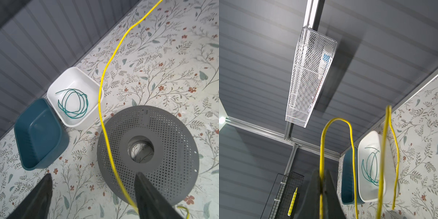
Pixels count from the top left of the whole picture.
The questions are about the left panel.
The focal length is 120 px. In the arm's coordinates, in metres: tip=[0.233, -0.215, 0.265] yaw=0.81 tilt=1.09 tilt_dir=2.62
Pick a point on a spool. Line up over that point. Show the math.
Spool: pixel (164, 151)
Spot straight below the gripper: (137, 189)
Error right in the image ≈ 0.072 m
Error up in the image ≈ 0.058 m
Image right, in the arm's axes = (cos(yaw), sin(yaw)) = (cos(0.81), sin(0.81)) = (0.689, 0.724)
Image up, in the arm's axes = (-sin(yaw), cos(yaw)) = (-0.724, 0.689)
Move = error right × image right + error up × image up = 0.072 × (0.689, 0.724) + 0.058 × (-0.724, 0.689) = (0.008, 0.092) m
Goal = tip + move = (0.233, -0.215) + (0.008, 0.092) = (0.241, -0.123) m
Length of the move = √(0.008² + 0.092²) = 0.092 m
Lined up before moving (within 0.02 m)? 0.092 ≥ 0.02, so no
